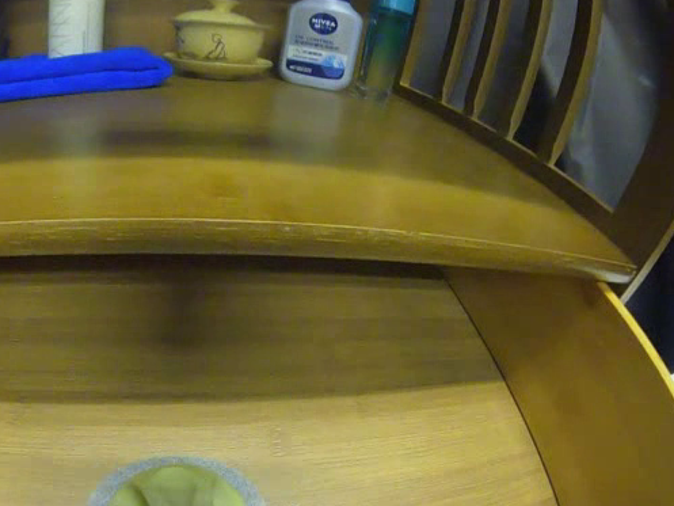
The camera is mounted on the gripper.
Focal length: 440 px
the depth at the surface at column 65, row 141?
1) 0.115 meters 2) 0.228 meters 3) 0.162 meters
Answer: 3)
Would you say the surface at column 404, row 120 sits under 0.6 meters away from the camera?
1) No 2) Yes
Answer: 2)
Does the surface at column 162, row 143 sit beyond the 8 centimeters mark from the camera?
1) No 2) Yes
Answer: 2)
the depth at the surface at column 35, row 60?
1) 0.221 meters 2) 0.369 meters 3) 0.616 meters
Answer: 1)
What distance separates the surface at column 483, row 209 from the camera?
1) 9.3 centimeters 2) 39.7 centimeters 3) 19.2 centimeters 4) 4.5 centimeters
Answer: 3)
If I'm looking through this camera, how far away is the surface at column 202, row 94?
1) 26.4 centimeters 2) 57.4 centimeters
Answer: 1)
